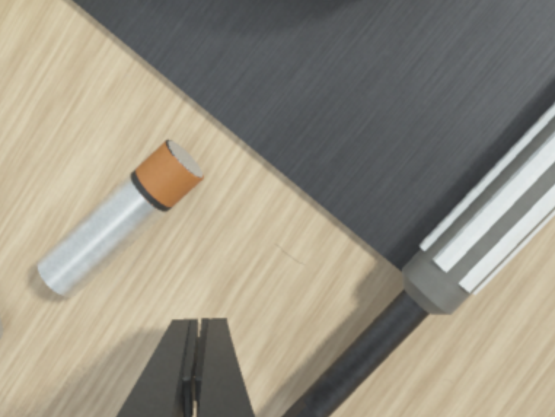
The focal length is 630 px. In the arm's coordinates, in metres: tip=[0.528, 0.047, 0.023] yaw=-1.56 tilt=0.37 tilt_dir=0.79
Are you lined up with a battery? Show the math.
Battery: pixel (120, 219)
Going straight down, the gripper lands at: (220, 320)
Offset right in the picture ~ -0.023 m
Offset up in the picture ~ 0.028 m
Picture right, in the arm's axes = (cos(yaw), sin(yaw)) = (cos(-1.56), sin(-1.56)) = (0.011, -1.000)
Picture up, in the arm's axes = (-sin(yaw), cos(yaw)) = (1.000, 0.011)
Move = offset right * picture right + offset up * picture up = -0.023 * (0.011, -1.000) + 0.028 * (1.000, 0.011) = (0.028, 0.023) m
Goal = tip + move = (0.528, 0.047) + (0.028, 0.023) = (0.556, 0.070) m
Distance to move = sqrt(0.028**2 + 0.023**2) = 0.036 m
Lined up (within 0.02 m)? 0.036 >= 0.02, so no
